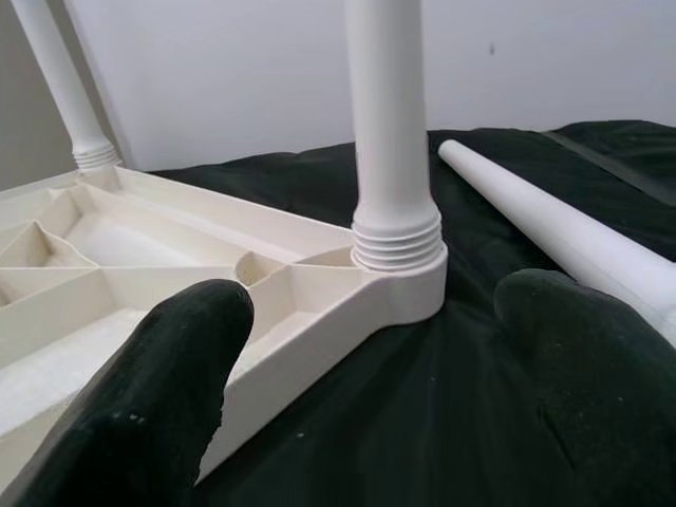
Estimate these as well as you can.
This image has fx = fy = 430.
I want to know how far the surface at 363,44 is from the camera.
0.189m, roughly.
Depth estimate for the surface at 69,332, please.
Roughly 0.269m.
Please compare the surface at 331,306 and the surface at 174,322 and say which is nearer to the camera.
The surface at 174,322 is in front.
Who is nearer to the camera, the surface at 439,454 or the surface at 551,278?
the surface at 551,278
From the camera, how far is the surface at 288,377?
Around 0.191m.
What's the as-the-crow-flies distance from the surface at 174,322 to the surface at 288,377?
~0.124m
